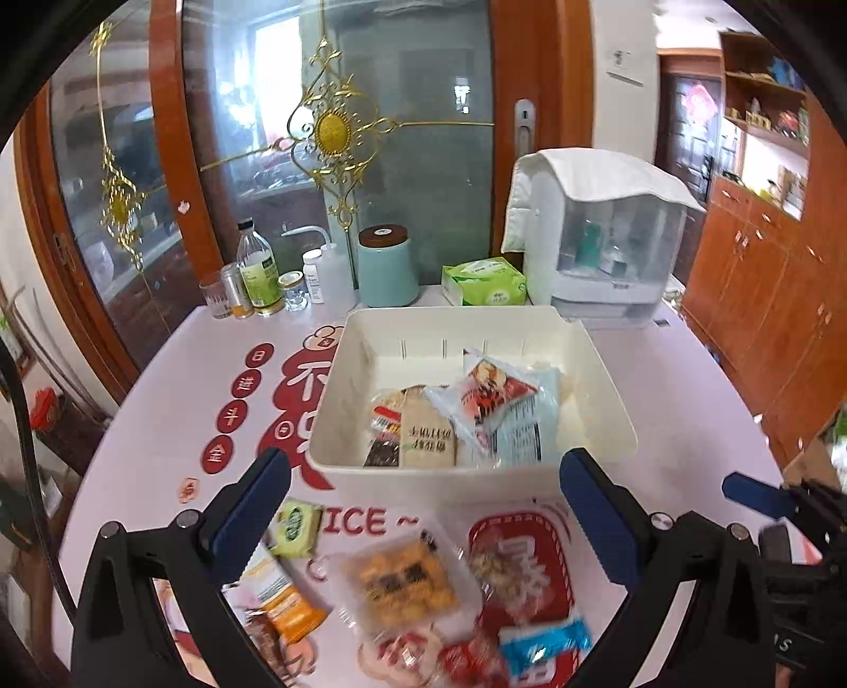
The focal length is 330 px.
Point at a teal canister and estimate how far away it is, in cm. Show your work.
Pixel: (386, 263)
Edges: (357, 268), (413, 263)
Size in the image = sqrt((413 - 357)^2 + (268 - 263)^2) = 56 px
Real size: about 9.7 cm
Depth = focal length * real size / size in the image = 330 * 9.7 / 56 = 57.2 cm
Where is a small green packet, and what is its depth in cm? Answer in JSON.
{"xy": [295, 524], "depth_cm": 28.2}
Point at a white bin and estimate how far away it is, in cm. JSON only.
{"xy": [389, 347], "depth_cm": 46.9}
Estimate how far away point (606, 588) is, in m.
0.22
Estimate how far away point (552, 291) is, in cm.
45.9
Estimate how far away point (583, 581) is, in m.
0.23
